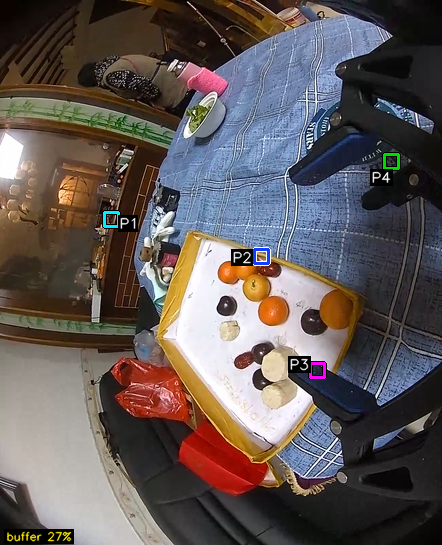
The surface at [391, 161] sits 14.6 centimetres from the camera.
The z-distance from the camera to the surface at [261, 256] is 25.2 centimetres.
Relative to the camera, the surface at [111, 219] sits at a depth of 118.2 centimetres.
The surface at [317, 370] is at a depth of 9.0 centimetres.
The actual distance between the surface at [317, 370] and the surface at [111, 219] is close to 141.5 centimetres.
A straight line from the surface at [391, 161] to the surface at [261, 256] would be 19.4 centimetres long.
